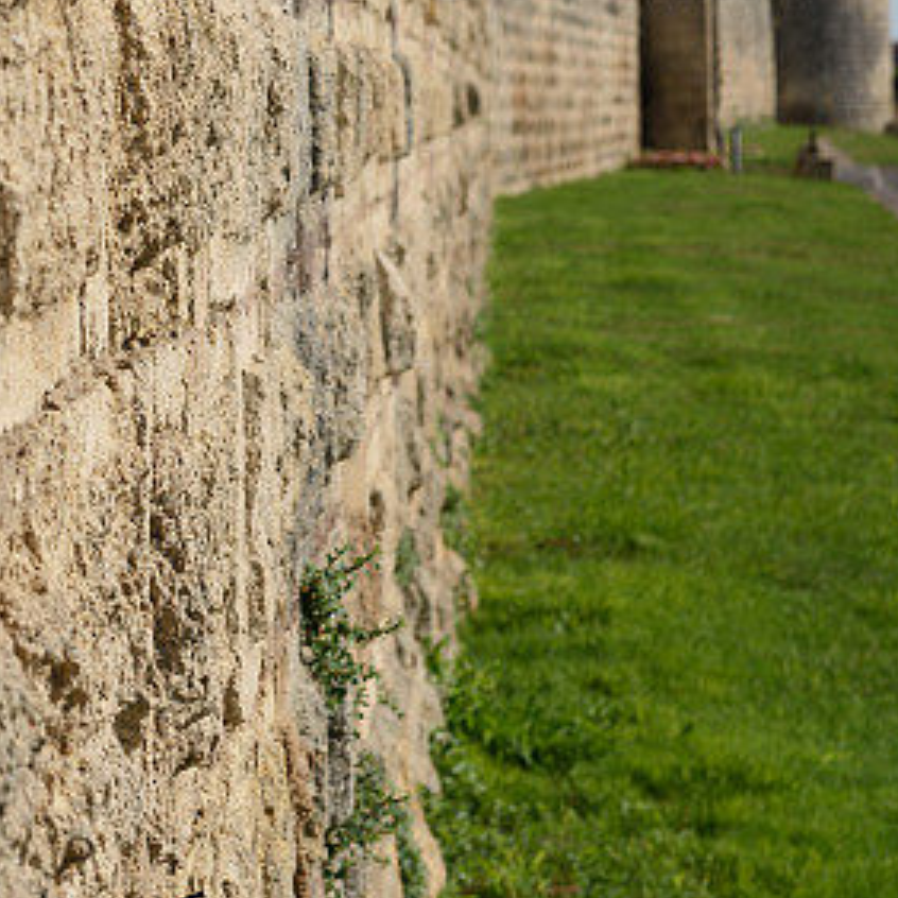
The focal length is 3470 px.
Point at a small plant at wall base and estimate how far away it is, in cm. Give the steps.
Position in the image: (339, 632)
Edge pixels: (335, 549), (342, 724)
Apparent size = √((342 − 335)² + (724 − 549)²) = 175 px
Real size ≈ 21.0 cm
Depth = focal length × real size ÷ apparent size = 3470 × 21.0 ÷ 175 = 416.4 cm
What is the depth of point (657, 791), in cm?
479.7
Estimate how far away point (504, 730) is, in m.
4.84
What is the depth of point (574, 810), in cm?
475.0
